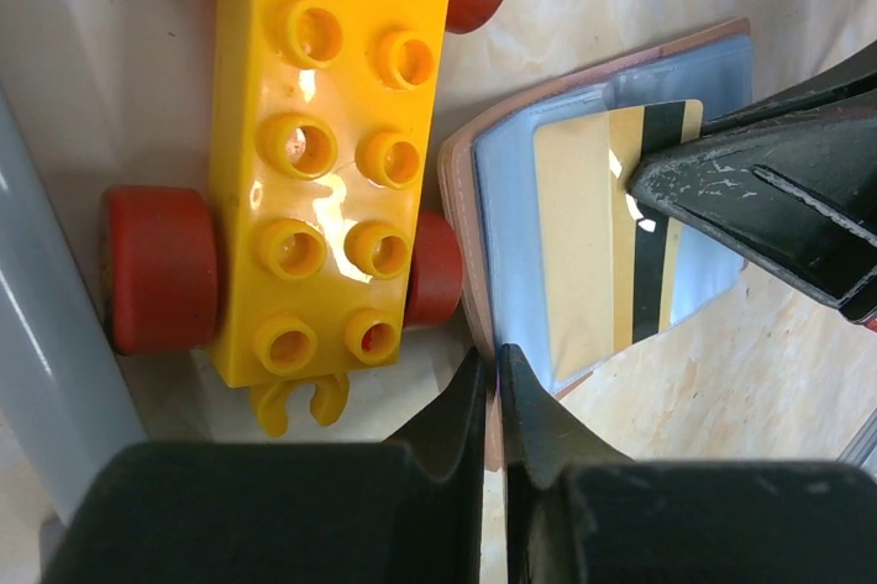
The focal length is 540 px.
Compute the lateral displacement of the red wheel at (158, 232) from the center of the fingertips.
left 4.8 centimetres
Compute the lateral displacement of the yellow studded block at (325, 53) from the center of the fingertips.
left 2.5 centimetres
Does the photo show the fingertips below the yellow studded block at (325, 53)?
yes
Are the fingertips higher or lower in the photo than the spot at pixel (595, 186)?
lower
